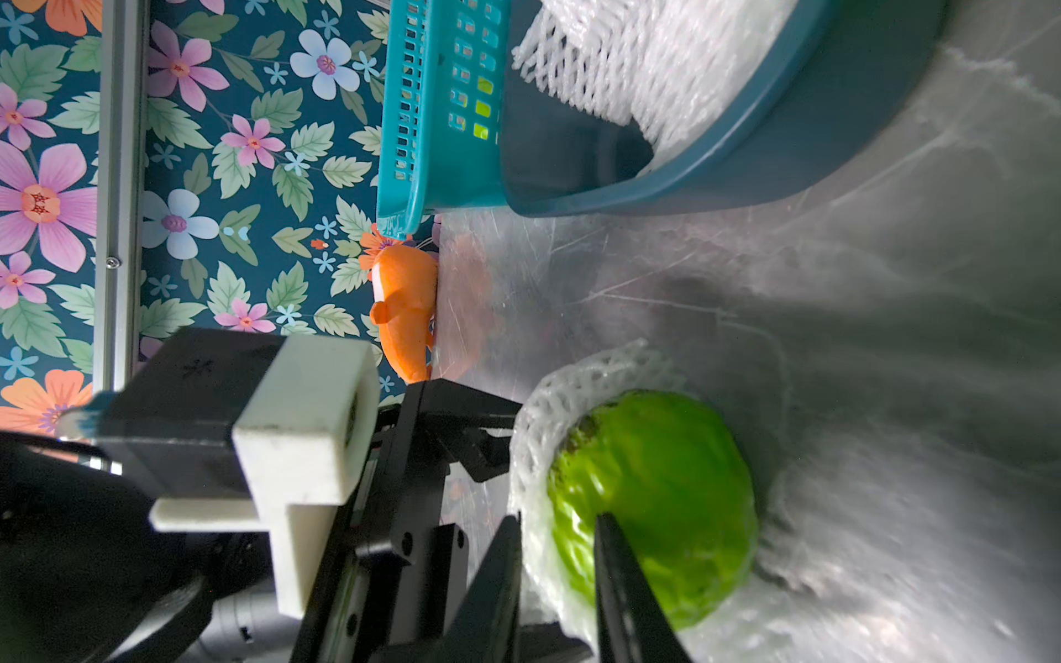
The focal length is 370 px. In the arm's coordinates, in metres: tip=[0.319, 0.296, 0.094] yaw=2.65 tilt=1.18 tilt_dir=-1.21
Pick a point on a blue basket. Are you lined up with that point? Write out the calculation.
Blue basket: at (440, 157)
Where the gripper would land if lowered straight down: (582, 529)
Gap right in the picture ~ -0.076 m
Gap up in the picture ~ 0.137 m
Picture right, in the arm's axes = (cos(yaw), sin(yaw)) = (cos(2.65), sin(2.65)) = (-0.882, 0.472)
Picture up, in the arm's axes = (-sin(yaw), cos(yaw)) = (-0.472, -0.882)
Move = gap right * picture right + gap up * picture up = -0.076 * (-0.882, 0.472) + 0.137 * (-0.472, -0.882) = (0.002, -0.157) m
Goal = tip + move = (0.319, 0.296) + (0.002, -0.157) = (0.321, 0.139) m
Distance to move = sqrt(0.002**2 + (-0.157)**2) = 0.157 m
Lined up (within 0.02 m)? 0.157 >= 0.02, so no
